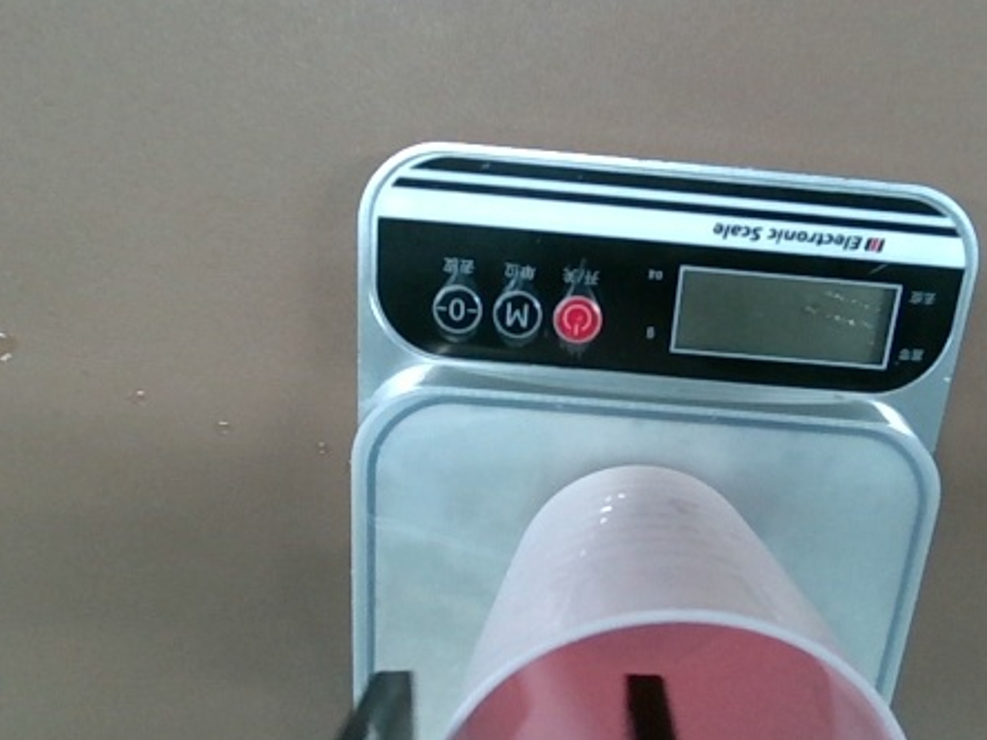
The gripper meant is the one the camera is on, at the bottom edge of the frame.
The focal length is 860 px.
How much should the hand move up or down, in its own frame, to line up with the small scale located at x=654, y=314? Up by 0.078 m
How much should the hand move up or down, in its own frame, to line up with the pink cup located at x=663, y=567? Up by 0.034 m
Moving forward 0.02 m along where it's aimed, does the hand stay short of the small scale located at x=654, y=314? Yep
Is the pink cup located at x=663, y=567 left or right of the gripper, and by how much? Right by 0.026 m
